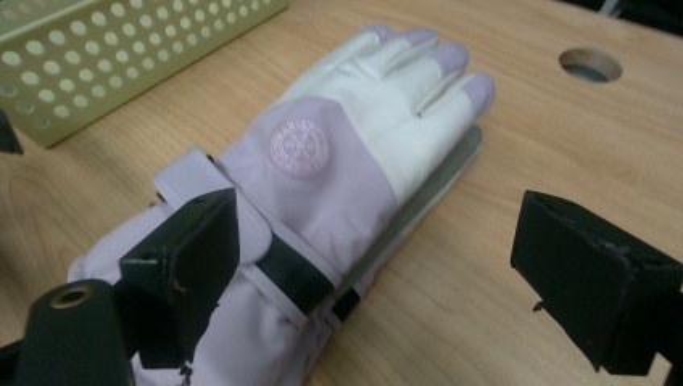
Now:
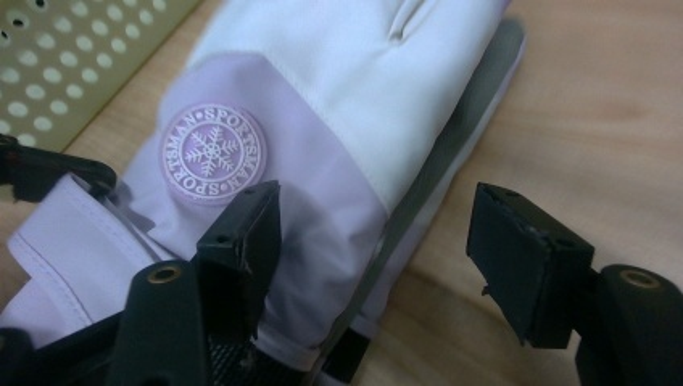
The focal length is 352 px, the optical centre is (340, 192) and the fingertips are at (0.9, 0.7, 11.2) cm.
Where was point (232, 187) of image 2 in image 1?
[307, 169]
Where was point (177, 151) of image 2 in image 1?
[280, 140]
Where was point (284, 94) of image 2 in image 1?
[347, 128]
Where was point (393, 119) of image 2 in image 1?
[408, 157]
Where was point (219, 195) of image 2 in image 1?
[299, 171]
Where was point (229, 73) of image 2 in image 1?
[319, 108]
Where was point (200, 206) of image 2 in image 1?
[285, 174]
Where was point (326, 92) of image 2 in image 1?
[371, 133]
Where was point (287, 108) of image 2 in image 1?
[347, 135]
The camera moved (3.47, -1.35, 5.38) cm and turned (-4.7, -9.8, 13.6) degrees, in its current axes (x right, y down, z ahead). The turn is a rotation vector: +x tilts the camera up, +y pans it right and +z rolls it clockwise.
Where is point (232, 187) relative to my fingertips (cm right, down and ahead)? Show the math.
Same point in image 1: (307, 169)
Lens distortion: small
Without the rotation = (307, 169) rotated by (4.7, 9.8, -13.6) degrees = (359, 141)
Shift in x = 359 - 232 = 127 px
Pixels from centre = 359 - 340 = 19 px
Depth = (focal length * move right - pixels from centre * move ahead) / shift = (352 * 3.47 - 19 * 5.38) / 127 = (1221.44 - 102.22) / 127 = 1119.22 / 127 = 8.8 cm
Right of the camera = (x - centre x) * depth / focal length = (232 - 340) * 8.8 / 352 = -2.7 cm
Down from the camera = (y - centre y) * depth / focal length = (187 - 192) * 8.8 / 352 = -0.1 cm
From the fingertips = (right, down, depth) - fingertips = (-2.7, -0.1, 8.8) - (0.9, 0.7, 11.2) = (-3.6, -0.8, -2.4) cm
Between the fingers? maybe
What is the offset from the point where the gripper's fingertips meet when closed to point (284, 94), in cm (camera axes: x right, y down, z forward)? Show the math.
Same point in image 1: (347, 128)
Lens distortion: small
Without the rotation = (347, 128) rotated by (4.7, 9.8, -13.6) degrees = (389, 90)
Shift in x = 389 - 284 = 105 px
Pixels from centre = 389 - 340 = 49 px
Depth = (focal length * move right - pixels from centre * move ahead) / shift = (352 * 3.47 - 49 * 5.38) / 105 = (1221.44 - 263.62) / 105 = 957.82 / 105 = 9.1 cm
Right of the camera = (x - centre x) * depth / focal length = (284 - 340) * 9.1 / 352 = -1.4 cm
Down from the camera = (y - centre y) * depth / focal length = (94 - 192) * 9.1 / 352 = -2.5 cm
From the fingertips = (right, down, depth) - fingertips = (-1.4, -2.5, 9.1) - (0.9, 0.7, 11.2) = (-2.3, -3.2, -2.1) cm
Between the fingers? no
